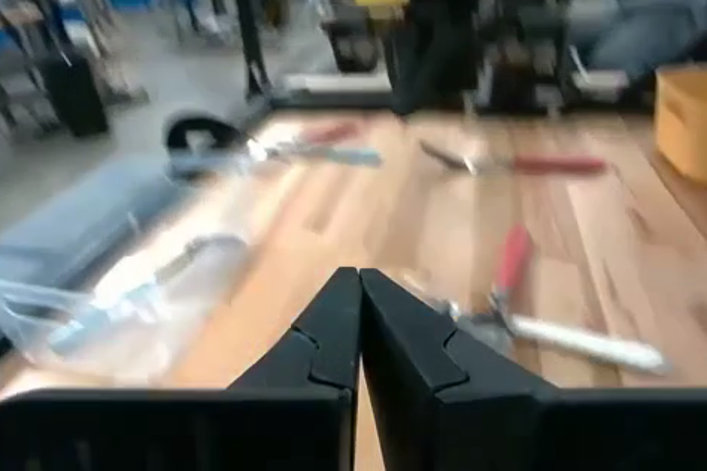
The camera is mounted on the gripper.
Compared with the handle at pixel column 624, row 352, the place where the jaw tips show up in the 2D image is higher.
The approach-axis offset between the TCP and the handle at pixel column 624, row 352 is 14.9 centimetres.
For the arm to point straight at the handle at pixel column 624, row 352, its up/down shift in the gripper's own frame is 12.9 centimetres down.
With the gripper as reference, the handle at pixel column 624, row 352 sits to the right.
